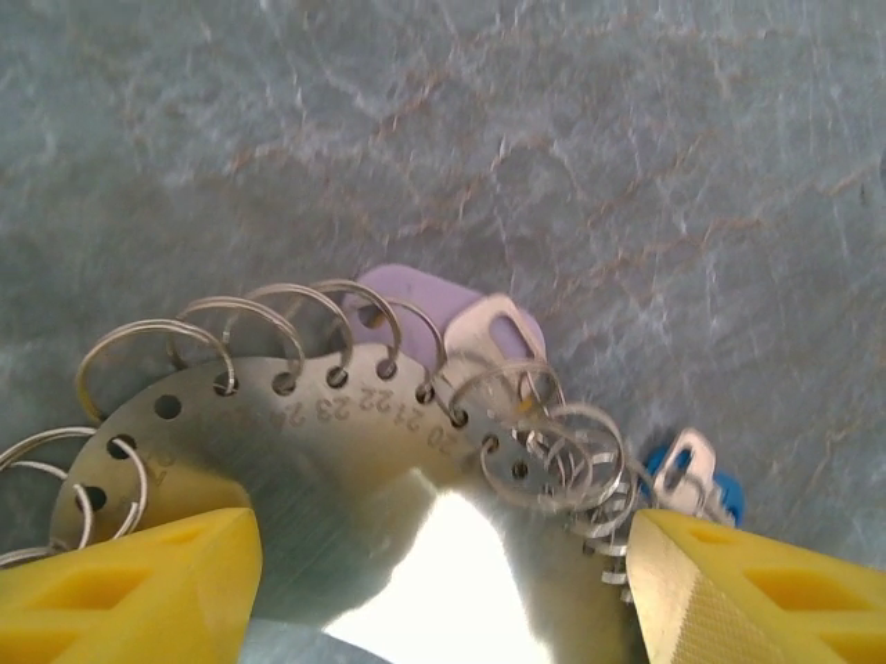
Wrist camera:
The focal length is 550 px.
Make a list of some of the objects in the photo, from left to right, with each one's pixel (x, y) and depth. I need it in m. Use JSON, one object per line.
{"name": "metal key ring", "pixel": [136, 511], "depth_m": 0.086}
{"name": "metal key ring", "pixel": [177, 327], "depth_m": 0.094}
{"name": "metal key ring", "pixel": [258, 293], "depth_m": 0.100}
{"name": "metal key ring", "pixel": [263, 311], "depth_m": 0.101}
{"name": "metal key ring", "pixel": [374, 298], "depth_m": 0.111}
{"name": "round metal disc", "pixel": [384, 533], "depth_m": 0.106}
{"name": "purple key tag", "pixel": [454, 310], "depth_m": 0.120}
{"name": "metal key ring", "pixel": [523, 367], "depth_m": 0.129}
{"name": "metal key ring", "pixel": [551, 501], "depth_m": 0.125}
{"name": "metal key ring", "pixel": [589, 411], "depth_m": 0.140}
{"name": "metal key ring", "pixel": [612, 548], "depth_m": 0.130}

